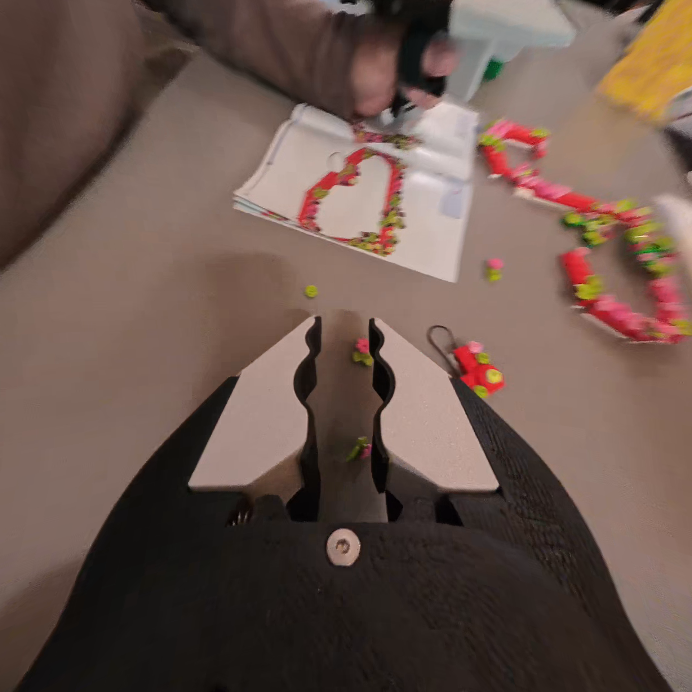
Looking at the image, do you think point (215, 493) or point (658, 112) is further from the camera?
point (658, 112)

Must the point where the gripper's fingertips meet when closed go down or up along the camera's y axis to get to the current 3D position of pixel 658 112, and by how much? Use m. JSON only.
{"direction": "up", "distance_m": 0.306}

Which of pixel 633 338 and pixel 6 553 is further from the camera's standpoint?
pixel 633 338

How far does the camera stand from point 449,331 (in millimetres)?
197

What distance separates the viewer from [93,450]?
136 mm

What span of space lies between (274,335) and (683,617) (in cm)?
26.0

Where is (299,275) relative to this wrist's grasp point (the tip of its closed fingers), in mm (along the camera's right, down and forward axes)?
(-31, -34, 43)

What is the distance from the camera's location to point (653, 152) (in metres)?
0.365

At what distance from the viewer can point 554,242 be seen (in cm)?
25.7

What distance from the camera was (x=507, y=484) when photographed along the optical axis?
0.209 ft

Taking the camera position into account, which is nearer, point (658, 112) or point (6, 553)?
point (6, 553)

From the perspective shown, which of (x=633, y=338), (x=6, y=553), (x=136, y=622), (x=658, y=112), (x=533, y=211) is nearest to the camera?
(x=136, y=622)

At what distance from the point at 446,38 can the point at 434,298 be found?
0.163 m

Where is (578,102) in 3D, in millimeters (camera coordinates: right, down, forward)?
(311, -326, 389)

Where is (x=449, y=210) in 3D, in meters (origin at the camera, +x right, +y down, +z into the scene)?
(0.089, -0.117, 0.250)

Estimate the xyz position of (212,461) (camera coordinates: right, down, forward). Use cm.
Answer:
(-3.2, 2.7, 6.9)

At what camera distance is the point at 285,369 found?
0.323 feet

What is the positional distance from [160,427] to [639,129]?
633 mm

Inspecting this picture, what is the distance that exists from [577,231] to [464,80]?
170 mm

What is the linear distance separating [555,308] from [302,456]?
23.7 cm

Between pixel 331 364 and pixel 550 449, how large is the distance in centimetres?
14.1

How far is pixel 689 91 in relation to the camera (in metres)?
0.371

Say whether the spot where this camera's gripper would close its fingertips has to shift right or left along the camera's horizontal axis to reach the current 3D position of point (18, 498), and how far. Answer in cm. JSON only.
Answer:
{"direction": "left", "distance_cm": 14.0}

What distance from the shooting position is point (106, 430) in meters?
0.140

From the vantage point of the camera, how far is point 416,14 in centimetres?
17.0

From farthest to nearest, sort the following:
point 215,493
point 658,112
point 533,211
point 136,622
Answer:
point 658,112 > point 533,211 > point 215,493 > point 136,622

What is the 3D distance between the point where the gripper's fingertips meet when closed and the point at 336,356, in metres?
0.031
